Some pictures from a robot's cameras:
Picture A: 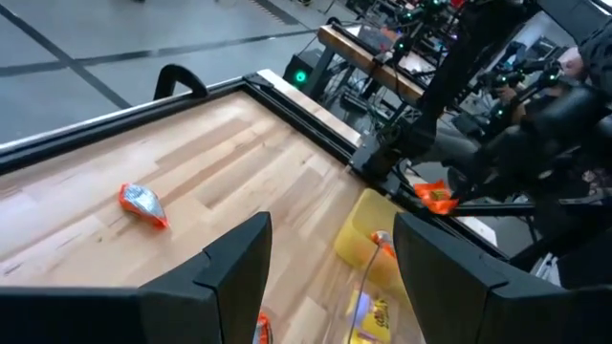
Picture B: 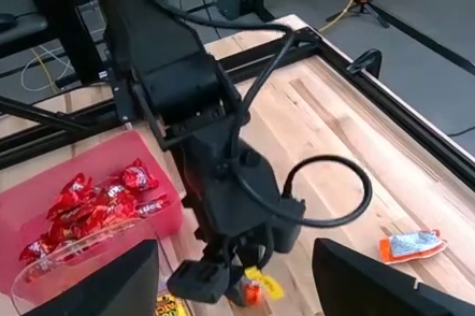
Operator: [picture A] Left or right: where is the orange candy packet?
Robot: left
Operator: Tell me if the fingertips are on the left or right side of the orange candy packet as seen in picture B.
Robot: left
